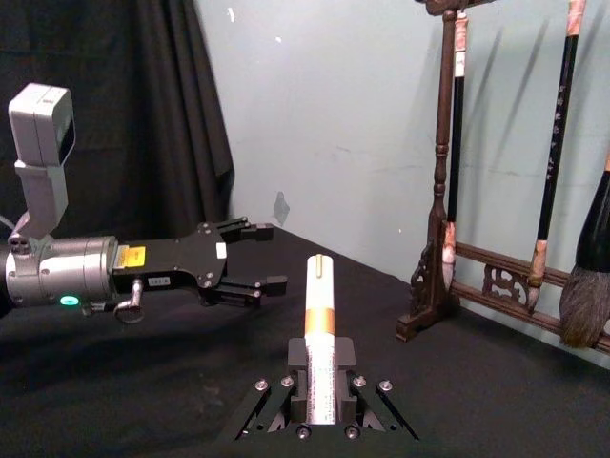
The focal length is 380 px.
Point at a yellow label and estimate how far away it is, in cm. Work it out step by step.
Location: (141, 256)
Opposite edges: (117, 256), (145, 256)
Size in pixels = 145 - 117 = 28 px
True size ≈ 2.3 cm
Depth = focal length · true size / size in pixels = 380 · 2.3 / 28 = 31.2 cm
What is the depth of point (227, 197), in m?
1.019
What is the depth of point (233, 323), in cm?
46.8
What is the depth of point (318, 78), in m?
0.610
